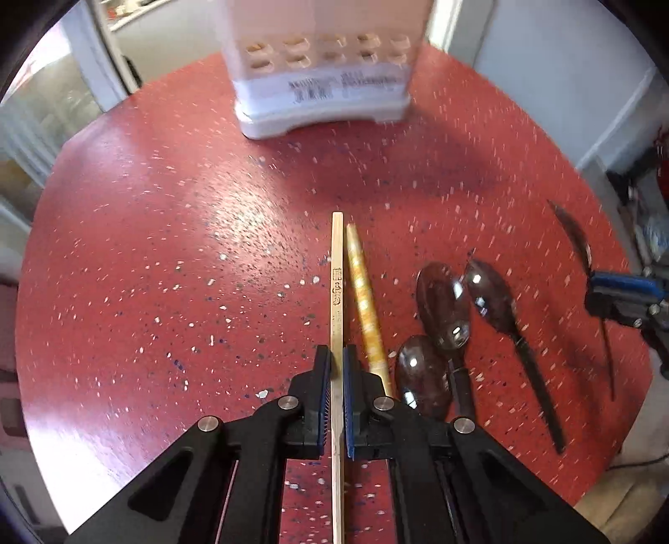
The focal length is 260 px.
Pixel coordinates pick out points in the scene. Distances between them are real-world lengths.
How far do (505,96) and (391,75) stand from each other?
22.3cm

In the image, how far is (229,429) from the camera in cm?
6.7

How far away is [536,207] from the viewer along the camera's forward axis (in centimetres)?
14.4

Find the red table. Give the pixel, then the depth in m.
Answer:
(146,260), 0.124 m

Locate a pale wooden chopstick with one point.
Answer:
(337, 289)

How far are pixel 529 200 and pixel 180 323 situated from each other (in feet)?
0.785

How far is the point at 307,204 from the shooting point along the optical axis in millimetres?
136

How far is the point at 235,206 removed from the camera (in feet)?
0.445

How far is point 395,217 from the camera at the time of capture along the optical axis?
0.134 m

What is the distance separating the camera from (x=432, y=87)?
19.3cm

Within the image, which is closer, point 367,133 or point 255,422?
point 255,422

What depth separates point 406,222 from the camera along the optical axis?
0.133m

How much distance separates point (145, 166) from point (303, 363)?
0.200 meters

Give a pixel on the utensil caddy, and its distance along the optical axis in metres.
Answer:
[322,101], 0.135 metres

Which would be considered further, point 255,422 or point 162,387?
point 162,387

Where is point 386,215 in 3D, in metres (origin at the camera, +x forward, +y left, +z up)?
(0.134, -0.027, 0.038)

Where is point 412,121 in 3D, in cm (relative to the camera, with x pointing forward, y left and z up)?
(16.7, -5.9, 12.9)

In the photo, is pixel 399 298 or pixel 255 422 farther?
pixel 399 298

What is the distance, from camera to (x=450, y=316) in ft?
0.350

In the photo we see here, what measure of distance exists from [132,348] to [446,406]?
16.2 centimetres
